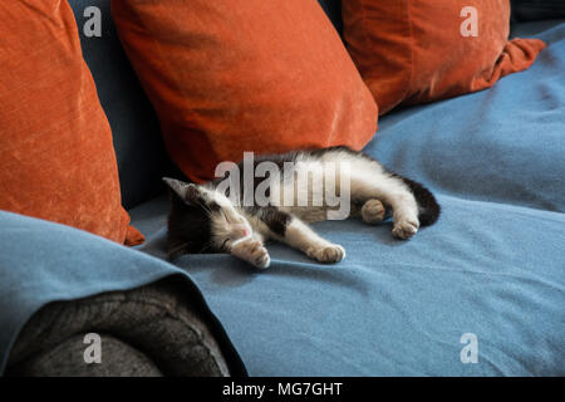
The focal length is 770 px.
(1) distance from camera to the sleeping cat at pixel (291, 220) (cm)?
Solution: ~102.6 centimetres
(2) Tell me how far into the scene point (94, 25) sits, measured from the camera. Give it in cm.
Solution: ~106.9 centimetres
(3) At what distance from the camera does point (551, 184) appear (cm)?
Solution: ~104.0 centimetres
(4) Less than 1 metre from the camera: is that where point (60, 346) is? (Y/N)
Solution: Y
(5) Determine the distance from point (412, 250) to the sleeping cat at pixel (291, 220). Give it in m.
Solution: ~0.174 metres
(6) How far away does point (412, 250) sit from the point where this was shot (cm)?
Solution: ~93.5 centimetres
